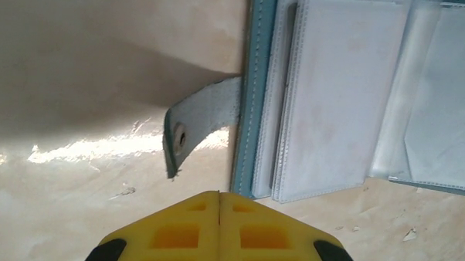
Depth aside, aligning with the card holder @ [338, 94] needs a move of 5.2 centimetres to the right and 1.4 centimetres up.
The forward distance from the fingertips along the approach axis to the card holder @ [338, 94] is 5.2 centimetres.
